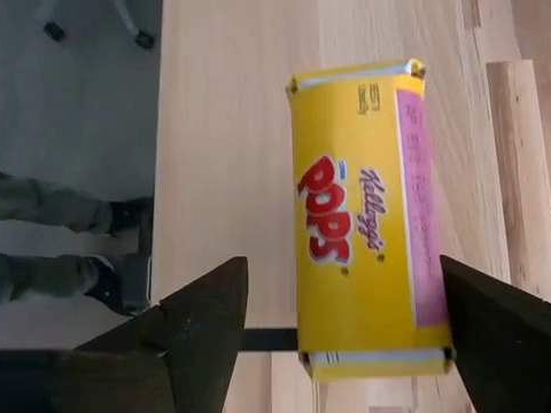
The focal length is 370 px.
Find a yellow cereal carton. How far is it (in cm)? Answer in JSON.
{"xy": [373, 320], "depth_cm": 8.2}
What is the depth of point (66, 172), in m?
1.37
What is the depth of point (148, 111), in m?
1.37
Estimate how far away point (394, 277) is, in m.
0.08
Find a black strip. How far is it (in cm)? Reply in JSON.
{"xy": [263, 339], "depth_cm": 17.8}
